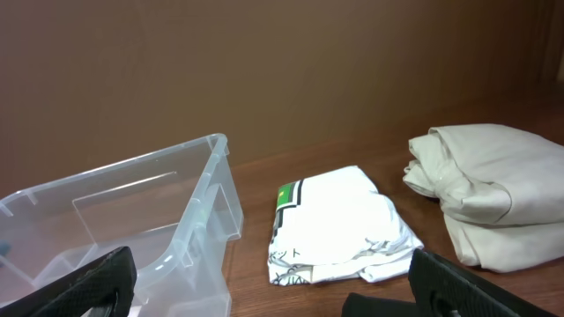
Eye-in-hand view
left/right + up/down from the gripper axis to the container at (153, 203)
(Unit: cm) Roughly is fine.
left by 21 cm, then down by 19 cm
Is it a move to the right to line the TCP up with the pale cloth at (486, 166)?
yes
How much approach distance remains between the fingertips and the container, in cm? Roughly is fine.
about 32 cm
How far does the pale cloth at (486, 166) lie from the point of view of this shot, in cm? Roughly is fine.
about 30 cm
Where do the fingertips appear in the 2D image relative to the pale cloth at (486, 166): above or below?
below
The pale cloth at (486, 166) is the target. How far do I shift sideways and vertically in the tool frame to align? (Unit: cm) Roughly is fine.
right by 22 cm, then down by 6 cm
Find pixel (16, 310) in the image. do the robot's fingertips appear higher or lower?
higher
